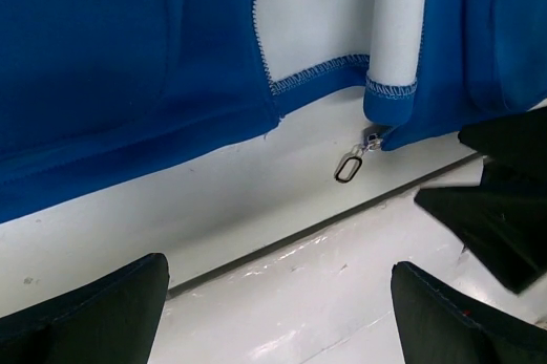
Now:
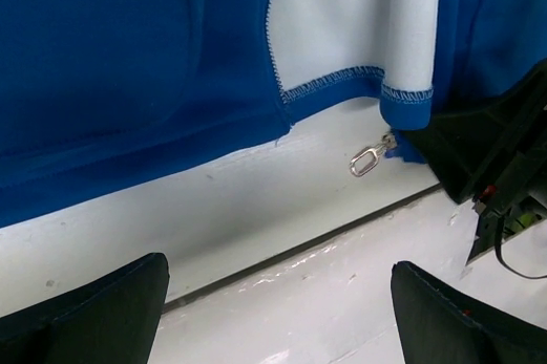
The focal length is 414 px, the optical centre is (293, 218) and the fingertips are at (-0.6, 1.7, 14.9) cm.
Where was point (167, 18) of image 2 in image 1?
[140, 11]
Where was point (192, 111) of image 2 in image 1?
[175, 106]
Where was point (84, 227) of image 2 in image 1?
[61, 223]
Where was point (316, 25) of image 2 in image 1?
[304, 12]
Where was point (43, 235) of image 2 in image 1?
[17, 233]
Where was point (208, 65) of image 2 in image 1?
[190, 60]
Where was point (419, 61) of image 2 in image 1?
[402, 54]
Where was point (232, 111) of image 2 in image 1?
[219, 105]
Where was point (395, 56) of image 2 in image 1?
[379, 48]
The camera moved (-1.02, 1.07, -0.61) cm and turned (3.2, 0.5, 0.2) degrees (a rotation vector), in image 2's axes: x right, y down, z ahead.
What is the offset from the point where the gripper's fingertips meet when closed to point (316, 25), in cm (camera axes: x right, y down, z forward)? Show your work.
Same point in image 1: (304, 12)
Lens distortion: small
Without the rotation = (304, 12) rotated by (-3.2, -0.5, -0.2) degrees = (299, 40)
Shift in x = 299 - 316 = -17 px
Pixels from centre = 299 - 293 = 6 px
Depth = (focal length · move right - pixels from centre · move ahead) / shift = (414 · (-1.02) - 6 · (-0.61)) / (-17) = (-422.28 - (-3.66)) / (-17) = -418.62 / (-17) = 24.6 cm
Right of the camera = (x - centre x) · depth / focal length = (316 - 293) · 24.6 / 414 = 1.4 cm
Down from the camera = (y - centre y) · depth / focal length = (25 - 218) · 24.6 / 414 = -11.5 cm
From the fingertips = (right, down, depth) - fingertips = (1.4, -11.5, 24.6) - (-0.6, 1.7, 14.9) = (2.0, -13.2, 9.7) cm
Would closing now pinch that exact spot? no
